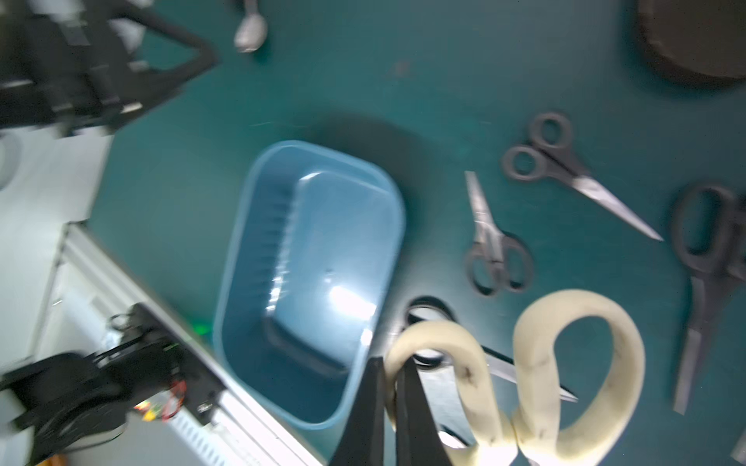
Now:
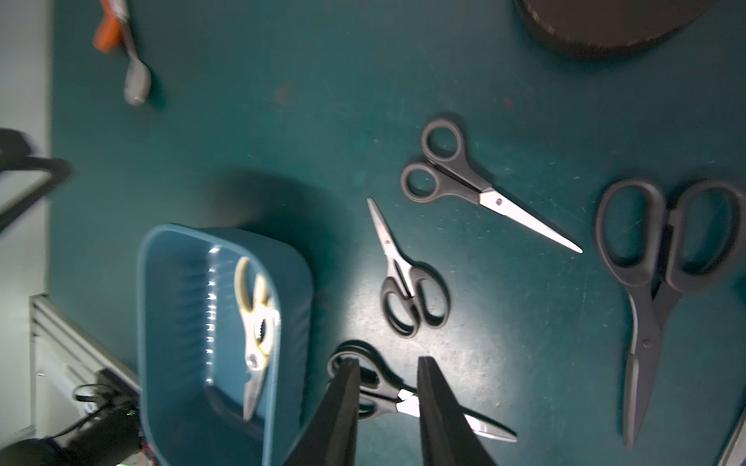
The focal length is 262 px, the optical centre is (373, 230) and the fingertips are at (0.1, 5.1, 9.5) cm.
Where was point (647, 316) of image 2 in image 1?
[712, 296]
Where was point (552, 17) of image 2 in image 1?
[676, 46]
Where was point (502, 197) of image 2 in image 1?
[596, 185]
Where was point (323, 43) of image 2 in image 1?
[448, 35]
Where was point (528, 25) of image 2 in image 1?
[642, 50]
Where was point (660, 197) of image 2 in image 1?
[733, 201]
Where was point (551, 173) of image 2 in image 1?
[640, 171]
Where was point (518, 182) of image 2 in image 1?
[610, 174]
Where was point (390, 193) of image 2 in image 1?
[490, 168]
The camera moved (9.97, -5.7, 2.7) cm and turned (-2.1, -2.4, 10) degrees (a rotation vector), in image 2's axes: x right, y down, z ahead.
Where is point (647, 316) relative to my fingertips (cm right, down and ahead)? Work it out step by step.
Same point in image 1: (712, 296)
Lens distortion: small
Corrected for the turn = (712, 296) rotated by (2.1, 2.4, -10) degrees = (747, 226)
Shift in x = 747 - 647 = 100 px
Pixels from centre = 747 - 373 = 374 px
Depth = (focal length * move right - pixels from centre * move ahead) / shift = (262 * 9.97 - 374 * 2.7) / 100 = (2612.14 - 1009.8) / 100 = 1602.34 / 100 = 16.0 cm
Right of the camera ~ 16.8 cm
Down from the camera ~ 4.9 cm
From the fingertips = (right, down, depth) - fingertips = (16.8, 4.9, 16.0) - (0.1, 5.1, 9.5) = (16.7, -0.2, 6.5) cm
Would closing now pinch that exact spot? no
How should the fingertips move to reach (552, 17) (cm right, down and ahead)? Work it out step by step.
Same point in image 1: (676, 46)
Lens distortion: small
Corrected for the turn = (676, 46) rotated by (2.1, 2.4, -10) degrees = (672, -34)
Shift in x = 672 - 552 = 120 px
Pixels from centre = 672 - 373 = 299 px
Depth = (focal length * move right - pixels from centre * move ahead) / shift = (262 * 9.97 - 299 * 2.7) / 120 = (2612.14 - 807.3) / 120 = 1804.84 / 120 = 15.0 cm
Right of the camera ~ 10.3 cm
Down from the camera ~ -11.5 cm
From the fingertips = (right, down, depth) - fingertips = (10.3, -11.5, 15.0) - (0.1, 5.1, 9.5) = (10.2, -16.6, 5.5) cm
Would closing now pinch that exact spot? no
